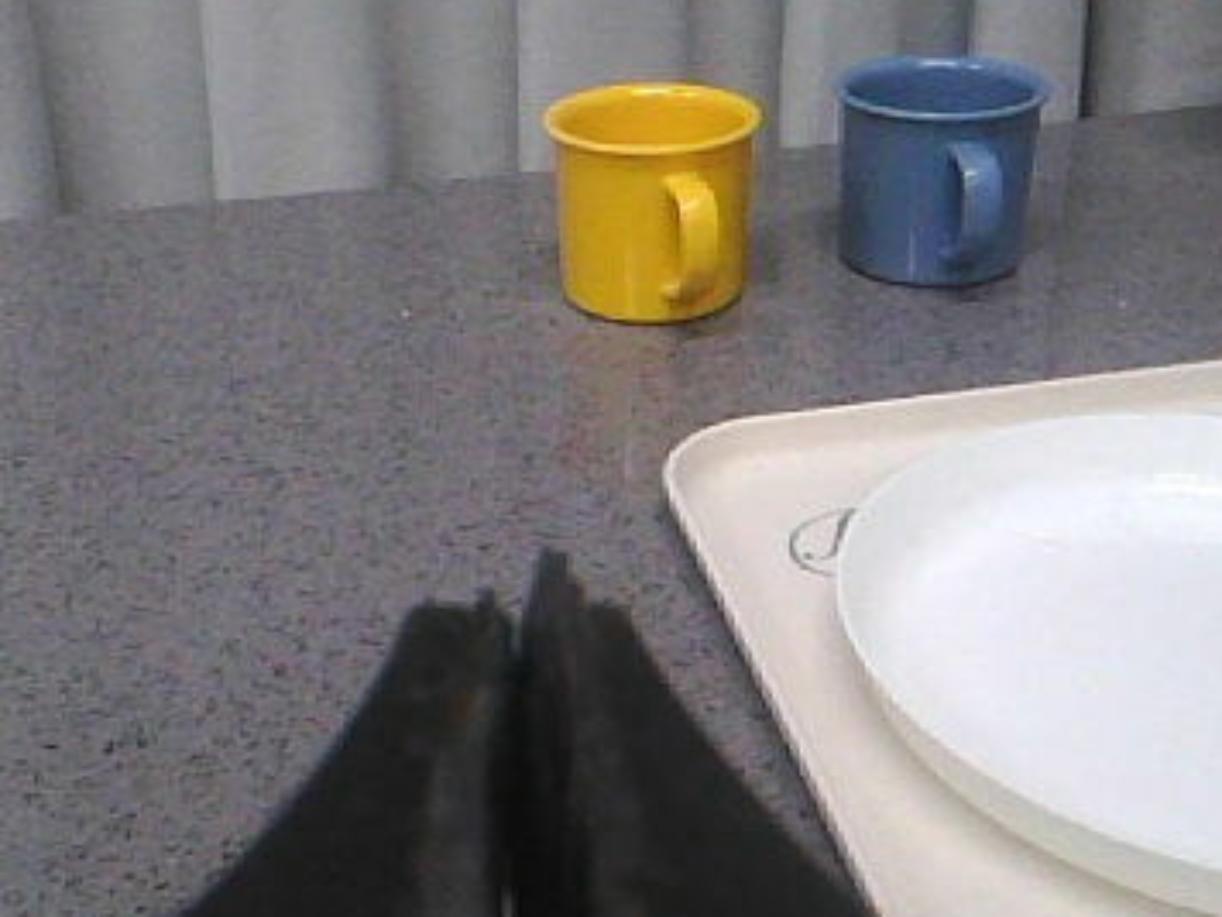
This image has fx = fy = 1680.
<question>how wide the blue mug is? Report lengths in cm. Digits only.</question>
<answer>6.6</answer>
